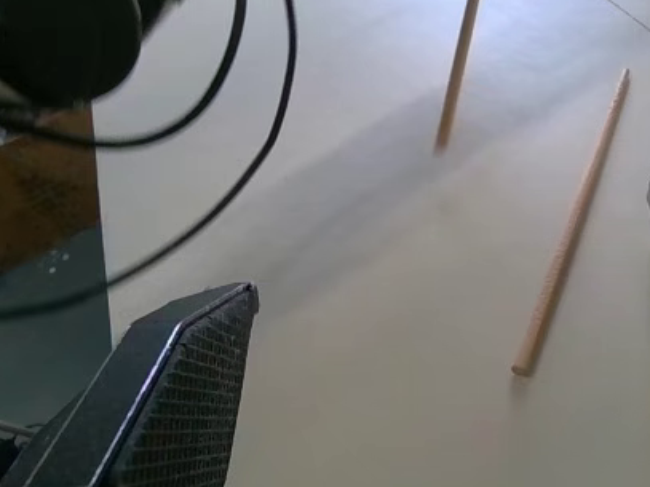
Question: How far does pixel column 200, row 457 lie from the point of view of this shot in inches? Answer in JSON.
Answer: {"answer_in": 3.1}

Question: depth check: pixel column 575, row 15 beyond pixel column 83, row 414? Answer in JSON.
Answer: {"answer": true}

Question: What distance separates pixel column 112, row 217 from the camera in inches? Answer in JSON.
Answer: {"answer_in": 16.2}

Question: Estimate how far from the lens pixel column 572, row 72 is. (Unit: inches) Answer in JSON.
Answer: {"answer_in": 16.5}

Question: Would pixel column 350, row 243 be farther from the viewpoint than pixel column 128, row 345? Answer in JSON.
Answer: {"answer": true}

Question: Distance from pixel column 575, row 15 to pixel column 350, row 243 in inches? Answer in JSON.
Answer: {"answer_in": 10.7}

